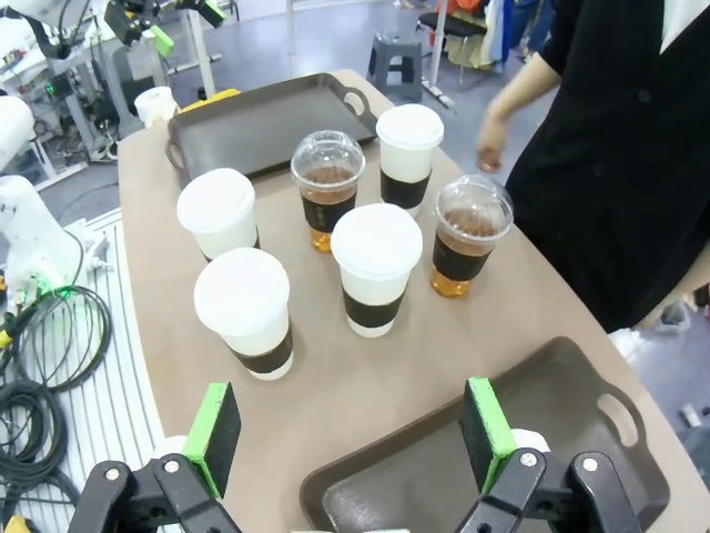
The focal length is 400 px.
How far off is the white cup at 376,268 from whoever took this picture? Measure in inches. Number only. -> 14.5
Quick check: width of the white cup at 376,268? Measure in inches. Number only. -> 2.7
